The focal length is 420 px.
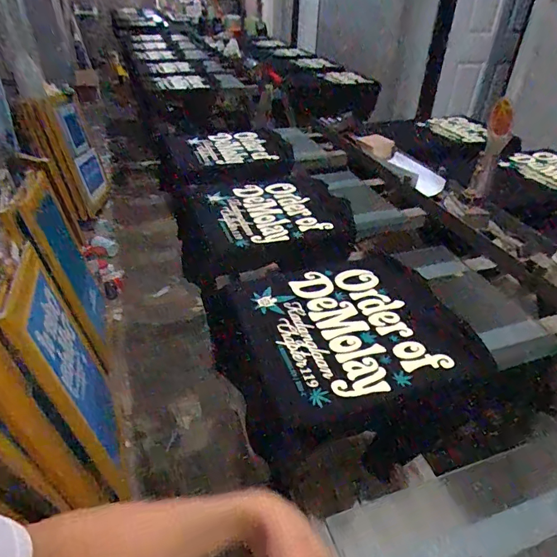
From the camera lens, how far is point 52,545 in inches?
15.28

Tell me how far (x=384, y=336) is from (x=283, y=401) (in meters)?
0.265

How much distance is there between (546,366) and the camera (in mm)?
810

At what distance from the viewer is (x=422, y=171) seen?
149.7 centimetres

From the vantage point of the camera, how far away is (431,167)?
4.917 feet

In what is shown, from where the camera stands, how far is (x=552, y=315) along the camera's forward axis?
94.5 centimetres

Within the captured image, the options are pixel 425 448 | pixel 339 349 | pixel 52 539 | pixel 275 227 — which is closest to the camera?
pixel 52 539

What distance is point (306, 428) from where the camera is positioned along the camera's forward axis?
0.752 m

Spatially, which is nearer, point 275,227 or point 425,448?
point 425,448

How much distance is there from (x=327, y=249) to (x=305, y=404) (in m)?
0.651

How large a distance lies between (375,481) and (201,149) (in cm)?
150.6

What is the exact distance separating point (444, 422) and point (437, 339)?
211mm

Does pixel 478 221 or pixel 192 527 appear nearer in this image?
pixel 192 527

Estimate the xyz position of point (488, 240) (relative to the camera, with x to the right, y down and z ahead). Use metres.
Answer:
(0.606, -0.109, 1.222)

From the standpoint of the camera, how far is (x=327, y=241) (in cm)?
130.3

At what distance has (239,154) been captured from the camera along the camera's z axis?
188.2cm

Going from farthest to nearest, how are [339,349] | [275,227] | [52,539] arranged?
[275,227]
[339,349]
[52,539]

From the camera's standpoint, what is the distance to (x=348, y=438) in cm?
75.1

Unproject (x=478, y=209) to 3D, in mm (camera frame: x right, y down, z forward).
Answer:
(607, -209, 1285)

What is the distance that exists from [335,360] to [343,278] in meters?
0.274

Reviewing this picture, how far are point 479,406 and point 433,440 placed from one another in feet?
0.331

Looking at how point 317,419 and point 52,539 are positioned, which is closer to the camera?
point 52,539

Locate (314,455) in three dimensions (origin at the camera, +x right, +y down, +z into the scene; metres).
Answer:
(0.064, 0.313, 0.748)
